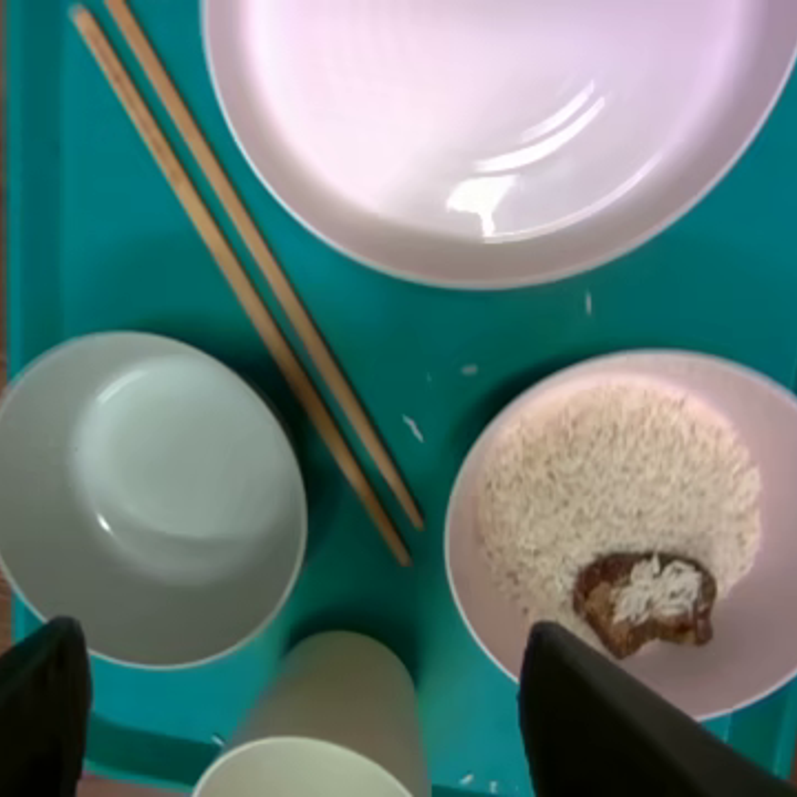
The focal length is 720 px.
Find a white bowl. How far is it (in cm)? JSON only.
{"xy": [142, 505], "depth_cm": 29.7}
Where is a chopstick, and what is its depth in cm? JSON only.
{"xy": [187, 200], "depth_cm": 27.2}
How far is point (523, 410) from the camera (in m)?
0.25
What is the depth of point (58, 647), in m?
0.09
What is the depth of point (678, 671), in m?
0.23
